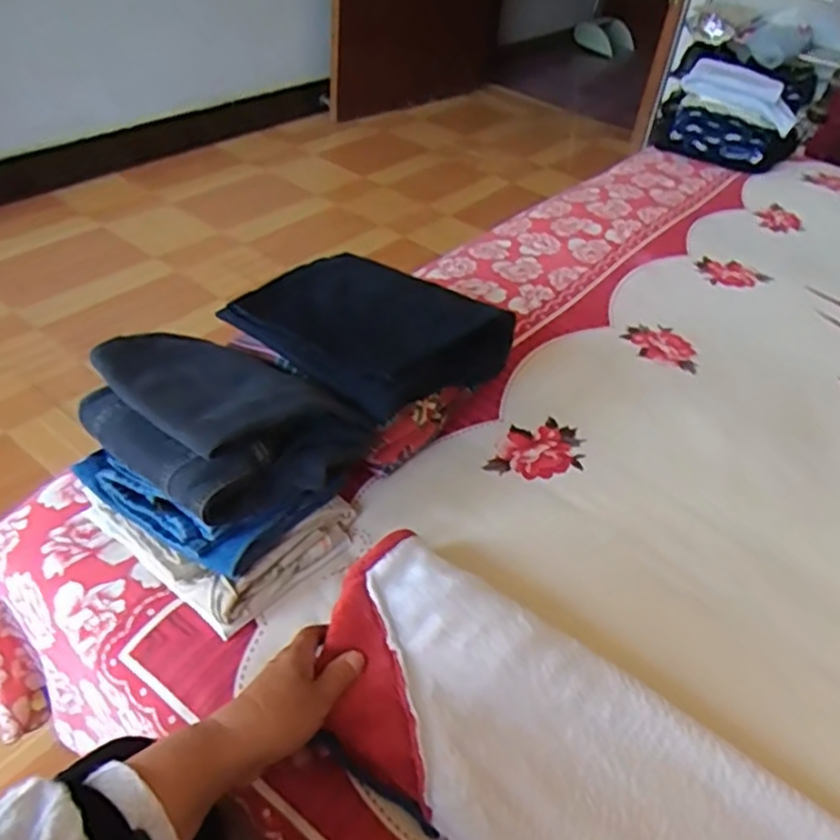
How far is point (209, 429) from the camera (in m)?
0.60
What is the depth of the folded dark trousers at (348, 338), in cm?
75.9
